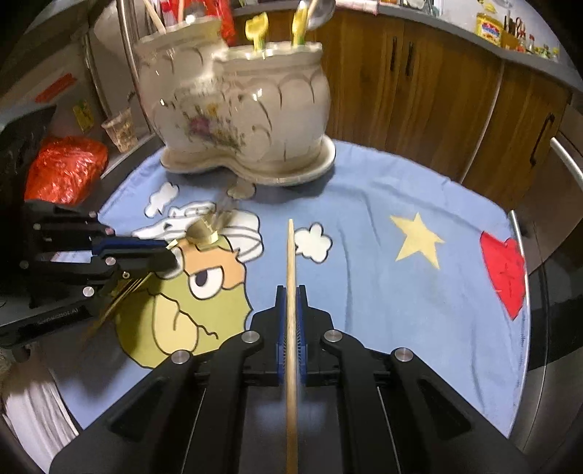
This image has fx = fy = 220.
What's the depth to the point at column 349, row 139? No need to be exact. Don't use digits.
Thirty-eight inches
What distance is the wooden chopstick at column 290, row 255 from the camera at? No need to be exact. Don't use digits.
Five inches
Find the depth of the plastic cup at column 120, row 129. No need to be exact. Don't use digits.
Thirteen inches
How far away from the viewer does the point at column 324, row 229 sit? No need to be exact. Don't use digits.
Seven inches
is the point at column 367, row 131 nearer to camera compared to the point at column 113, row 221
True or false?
False
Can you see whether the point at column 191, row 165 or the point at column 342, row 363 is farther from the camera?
The point at column 191, row 165
